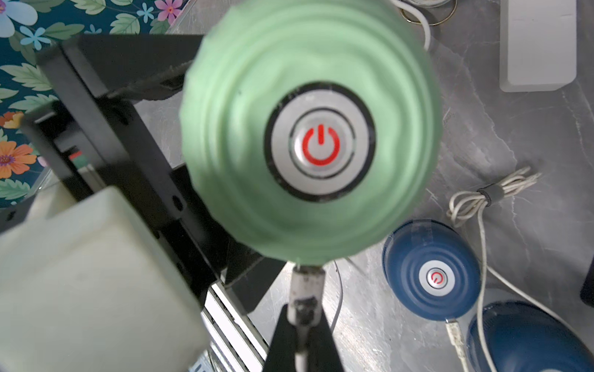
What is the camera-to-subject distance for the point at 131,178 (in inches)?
3.78

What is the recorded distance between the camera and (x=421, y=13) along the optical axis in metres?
0.329

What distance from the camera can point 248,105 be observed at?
60 mm

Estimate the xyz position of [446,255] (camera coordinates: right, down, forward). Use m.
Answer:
(0.136, 0.059, 0.232)

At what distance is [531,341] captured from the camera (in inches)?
8.57

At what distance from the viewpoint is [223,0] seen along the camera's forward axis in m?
0.452

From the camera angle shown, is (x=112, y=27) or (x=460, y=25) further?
(x=112, y=27)

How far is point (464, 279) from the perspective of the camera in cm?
22.8

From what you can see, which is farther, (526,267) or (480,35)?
(480,35)

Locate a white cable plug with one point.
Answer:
(306, 281)

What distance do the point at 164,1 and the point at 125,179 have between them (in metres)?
0.582

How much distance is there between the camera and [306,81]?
60 mm

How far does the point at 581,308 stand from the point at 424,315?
0.212 metres

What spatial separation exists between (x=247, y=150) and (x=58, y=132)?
83mm

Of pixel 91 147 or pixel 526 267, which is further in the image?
pixel 526 267

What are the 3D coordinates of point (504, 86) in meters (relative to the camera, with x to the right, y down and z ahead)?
(0.263, -0.118, 0.314)

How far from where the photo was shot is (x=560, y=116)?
0.304 m

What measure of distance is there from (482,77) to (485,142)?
0.081 m
